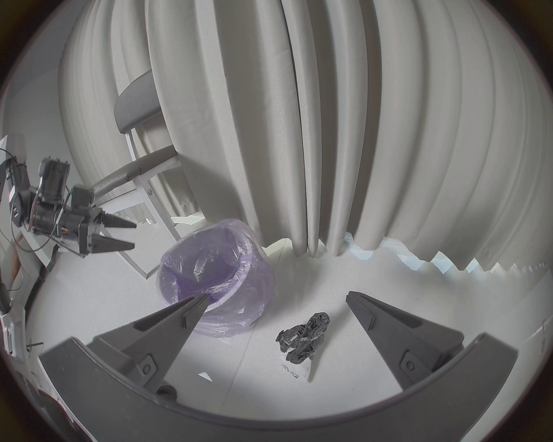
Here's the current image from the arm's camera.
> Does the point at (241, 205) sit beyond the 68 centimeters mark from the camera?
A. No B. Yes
A. No
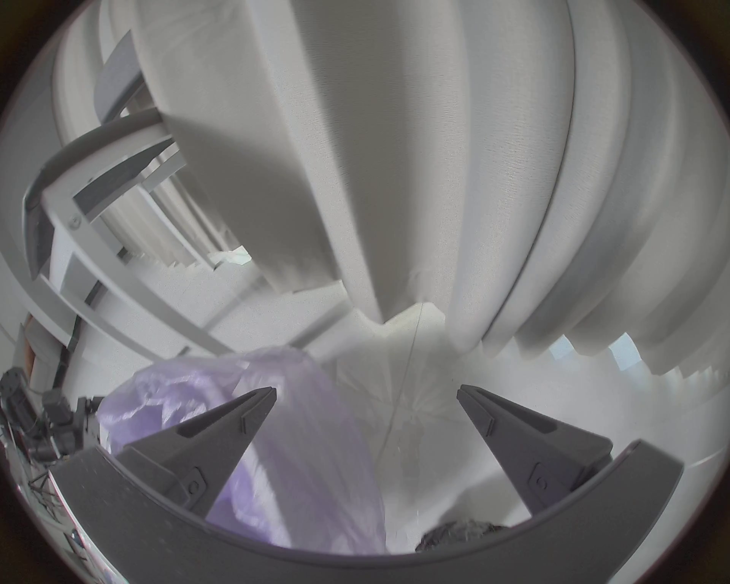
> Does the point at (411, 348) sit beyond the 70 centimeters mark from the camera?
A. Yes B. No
B. No
